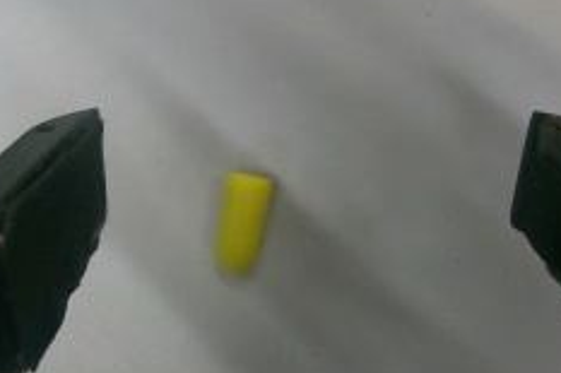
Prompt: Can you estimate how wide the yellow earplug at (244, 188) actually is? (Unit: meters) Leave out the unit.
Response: 0.01

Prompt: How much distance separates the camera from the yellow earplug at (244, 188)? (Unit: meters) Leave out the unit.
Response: 0.13

